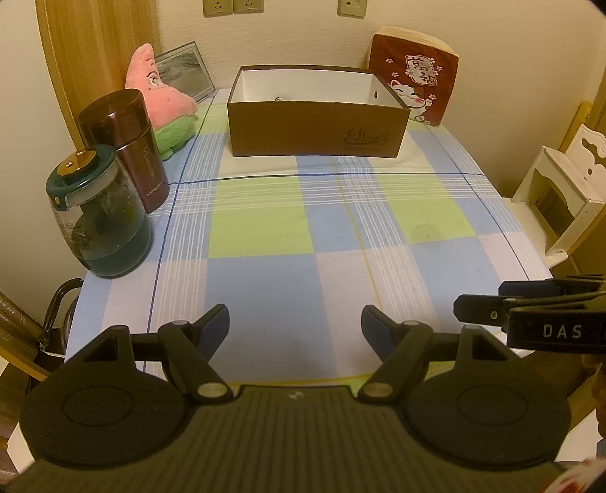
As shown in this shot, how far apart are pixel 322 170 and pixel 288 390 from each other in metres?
0.49

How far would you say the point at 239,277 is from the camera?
36.1cm

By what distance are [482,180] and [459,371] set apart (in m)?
0.64

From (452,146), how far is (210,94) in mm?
686

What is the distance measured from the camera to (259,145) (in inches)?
20.32

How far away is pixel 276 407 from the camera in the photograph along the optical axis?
5.5 centimetres

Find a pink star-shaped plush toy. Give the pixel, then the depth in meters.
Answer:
(161, 101), 0.439 meters

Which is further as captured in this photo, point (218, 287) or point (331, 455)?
point (218, 287)

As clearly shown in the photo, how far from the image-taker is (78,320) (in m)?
0.29

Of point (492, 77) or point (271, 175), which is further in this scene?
point (492, 77)

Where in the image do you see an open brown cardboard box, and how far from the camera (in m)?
[316,131], 0.498 m

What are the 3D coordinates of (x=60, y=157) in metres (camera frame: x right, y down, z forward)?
(-0.386, -0.139, 0.329)

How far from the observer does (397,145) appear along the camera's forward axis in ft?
1.74

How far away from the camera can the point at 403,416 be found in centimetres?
5.1

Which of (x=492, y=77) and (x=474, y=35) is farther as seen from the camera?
(x=492, y=77)

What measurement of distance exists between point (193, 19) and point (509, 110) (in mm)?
1263

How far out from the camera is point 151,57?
1.429 feet

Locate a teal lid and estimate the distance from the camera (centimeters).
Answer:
(74,179), 23.7 centimeters

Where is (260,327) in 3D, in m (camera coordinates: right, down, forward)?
(-0.041, 0.099, 0.318)

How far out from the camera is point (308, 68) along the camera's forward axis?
604 mm

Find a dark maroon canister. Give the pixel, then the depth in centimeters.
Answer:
[127,146], 33.0 centimeters
